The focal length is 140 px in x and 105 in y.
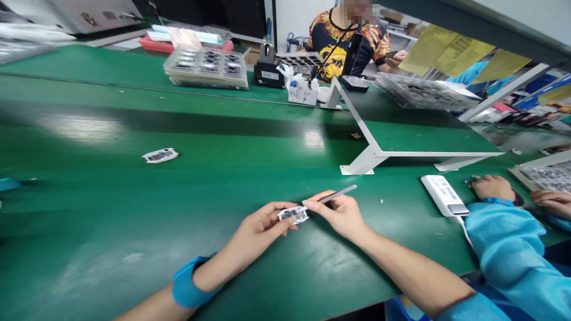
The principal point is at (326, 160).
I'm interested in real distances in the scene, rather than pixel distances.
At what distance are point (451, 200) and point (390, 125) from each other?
0.310 meters

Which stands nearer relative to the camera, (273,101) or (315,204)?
(315,204)

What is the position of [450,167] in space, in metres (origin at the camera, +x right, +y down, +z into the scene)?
(0.437, 0.034, 0.497)

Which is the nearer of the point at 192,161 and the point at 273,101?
the point at 192,161

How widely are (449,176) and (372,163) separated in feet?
1.212

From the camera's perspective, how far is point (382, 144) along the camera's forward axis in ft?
0.943

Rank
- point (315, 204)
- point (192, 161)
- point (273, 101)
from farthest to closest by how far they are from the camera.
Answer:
point (273, 101)
point (192, 161)
point (315, 204)

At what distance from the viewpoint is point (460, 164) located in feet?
1.571

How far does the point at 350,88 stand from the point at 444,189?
0.487 meters

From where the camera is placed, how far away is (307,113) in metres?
0.578

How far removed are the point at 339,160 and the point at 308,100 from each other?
0.378m

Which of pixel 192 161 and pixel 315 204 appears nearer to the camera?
pixel 315 204

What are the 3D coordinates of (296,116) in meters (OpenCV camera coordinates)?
(-0.114, -0.223, 0.543)

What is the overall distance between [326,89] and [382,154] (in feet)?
1.683

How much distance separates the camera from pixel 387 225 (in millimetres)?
317

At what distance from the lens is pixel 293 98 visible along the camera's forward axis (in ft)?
1.851

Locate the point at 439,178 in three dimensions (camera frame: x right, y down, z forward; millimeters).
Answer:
(336, 72, 422)

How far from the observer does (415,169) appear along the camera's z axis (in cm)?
46.7

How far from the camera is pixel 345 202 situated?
0.248 metres

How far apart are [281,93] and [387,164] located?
0.590 metres

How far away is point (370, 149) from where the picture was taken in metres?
0.306

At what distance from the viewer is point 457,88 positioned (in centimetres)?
72.2

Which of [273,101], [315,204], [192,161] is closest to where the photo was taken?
[315,204]
